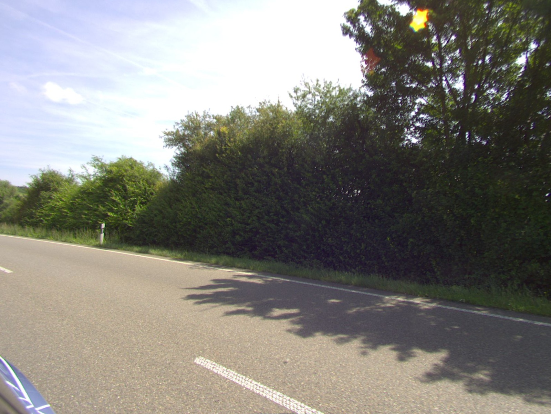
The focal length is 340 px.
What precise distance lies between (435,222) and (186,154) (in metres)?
11.3

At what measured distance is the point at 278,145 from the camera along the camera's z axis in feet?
39.2

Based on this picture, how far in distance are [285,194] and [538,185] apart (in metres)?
7.08

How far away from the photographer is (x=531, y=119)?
22.8 feet

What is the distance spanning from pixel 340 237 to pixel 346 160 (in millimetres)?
2263

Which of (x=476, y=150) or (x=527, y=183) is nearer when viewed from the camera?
(x=527, y=183)

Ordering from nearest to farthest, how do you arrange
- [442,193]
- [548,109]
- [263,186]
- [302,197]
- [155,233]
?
1. [548,109]
2. [442,193]
3. [302,197]
4. [263,186]
5. [155,233]

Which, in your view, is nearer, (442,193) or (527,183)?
(527,183)

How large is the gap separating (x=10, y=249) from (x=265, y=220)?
11.2m

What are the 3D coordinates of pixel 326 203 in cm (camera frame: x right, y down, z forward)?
(150, -10, 990)

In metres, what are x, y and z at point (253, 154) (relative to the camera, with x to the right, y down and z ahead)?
(-0.83, -1.93, 12.98)

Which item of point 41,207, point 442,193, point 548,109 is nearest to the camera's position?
point 548,109

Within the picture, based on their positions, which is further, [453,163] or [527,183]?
[453,163]

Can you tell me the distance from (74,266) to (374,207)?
27.7 feet

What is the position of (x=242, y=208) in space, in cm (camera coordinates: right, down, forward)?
(-121, 4, 1260)

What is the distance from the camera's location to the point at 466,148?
7653mm

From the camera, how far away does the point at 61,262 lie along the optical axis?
1052 centimetres

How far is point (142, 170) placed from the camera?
2064 cm

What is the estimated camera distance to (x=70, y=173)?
2935cm

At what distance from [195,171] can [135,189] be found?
527 centimetres

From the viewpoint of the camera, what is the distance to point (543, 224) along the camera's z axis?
7.33m

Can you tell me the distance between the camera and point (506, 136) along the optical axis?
287 inches

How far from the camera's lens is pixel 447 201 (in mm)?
7796
